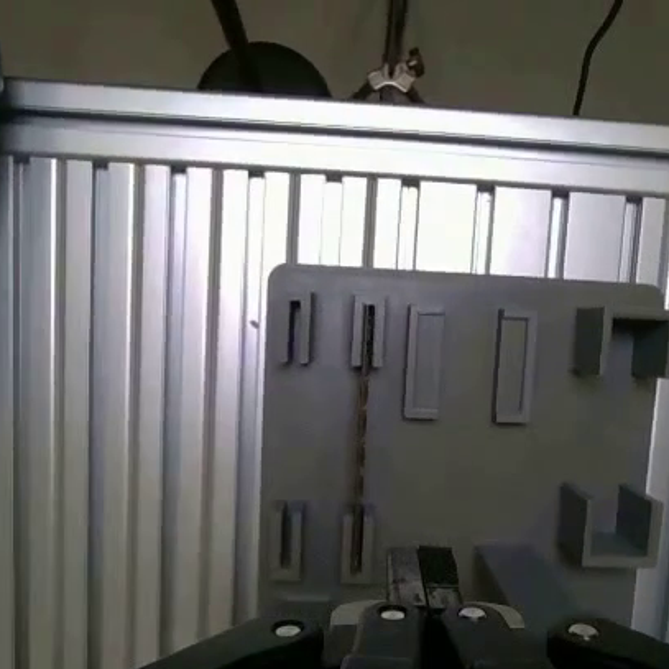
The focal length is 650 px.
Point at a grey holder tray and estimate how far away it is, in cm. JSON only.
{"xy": [510, 406], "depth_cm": 33.6}
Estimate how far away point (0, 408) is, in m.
0.340
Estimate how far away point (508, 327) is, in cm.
33.2
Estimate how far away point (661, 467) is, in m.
0.356
